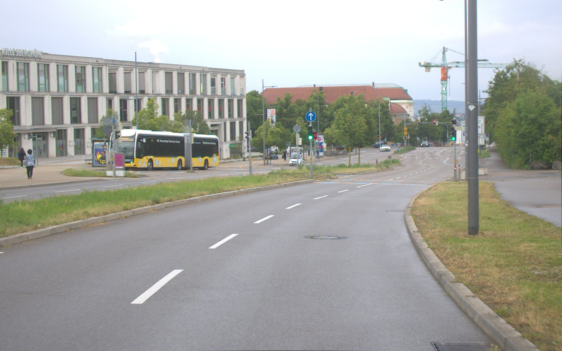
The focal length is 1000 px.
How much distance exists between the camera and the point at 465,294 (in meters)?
10.6

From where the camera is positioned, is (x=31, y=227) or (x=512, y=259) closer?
(x=512, y=259)

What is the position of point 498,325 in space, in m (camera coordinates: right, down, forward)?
(1.86, 1.30, 8.52)

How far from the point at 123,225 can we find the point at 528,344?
14.7 m

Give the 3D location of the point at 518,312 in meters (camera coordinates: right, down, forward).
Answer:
(2.18, 1.27, 9.11)

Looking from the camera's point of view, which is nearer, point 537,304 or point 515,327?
point 515,327

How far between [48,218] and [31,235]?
356 centimetres

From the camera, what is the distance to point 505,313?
30.4 ft

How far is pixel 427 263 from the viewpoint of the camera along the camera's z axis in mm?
14494

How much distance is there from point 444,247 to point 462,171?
39213 millimetres

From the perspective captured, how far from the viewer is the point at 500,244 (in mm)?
15942

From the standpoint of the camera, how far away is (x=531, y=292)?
10.5 m

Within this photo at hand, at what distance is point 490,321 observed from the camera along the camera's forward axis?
28.9 ft

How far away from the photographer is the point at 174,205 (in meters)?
27.8

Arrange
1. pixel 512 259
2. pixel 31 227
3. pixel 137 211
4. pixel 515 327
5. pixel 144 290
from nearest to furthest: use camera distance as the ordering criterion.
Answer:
1. pixel 515 327
2. pixel 144 290
3. pixel 512 259
4. pixel 31 227
5. pixel 137 211

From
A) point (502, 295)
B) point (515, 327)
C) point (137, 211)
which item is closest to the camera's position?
point (515, 327)

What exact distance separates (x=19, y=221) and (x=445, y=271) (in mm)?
9527

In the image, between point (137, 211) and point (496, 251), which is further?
point (137, 211)

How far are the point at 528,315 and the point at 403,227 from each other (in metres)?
12.9

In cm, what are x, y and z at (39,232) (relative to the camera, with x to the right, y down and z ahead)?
(-423, 106, 1775)

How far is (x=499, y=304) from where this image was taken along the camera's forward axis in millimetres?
9880

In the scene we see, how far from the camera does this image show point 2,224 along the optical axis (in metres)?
18.3

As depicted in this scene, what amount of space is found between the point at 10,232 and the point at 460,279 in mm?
8243
